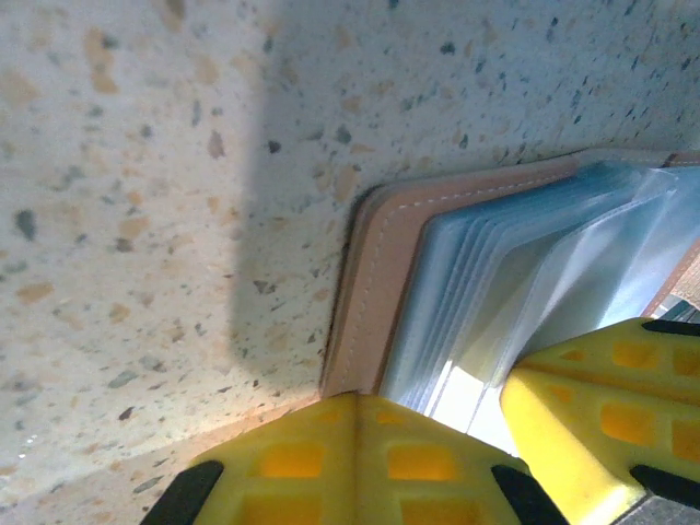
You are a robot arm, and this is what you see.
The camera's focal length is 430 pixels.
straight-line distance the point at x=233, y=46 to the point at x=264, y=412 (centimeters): 6
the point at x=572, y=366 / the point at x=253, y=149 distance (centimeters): 10
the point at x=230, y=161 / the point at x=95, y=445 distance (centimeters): 4
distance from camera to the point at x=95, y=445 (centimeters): 6
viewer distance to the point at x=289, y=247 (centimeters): 6
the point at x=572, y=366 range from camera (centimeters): 11
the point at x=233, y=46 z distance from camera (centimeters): 4
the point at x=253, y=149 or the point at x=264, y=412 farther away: point at x=264, y=412
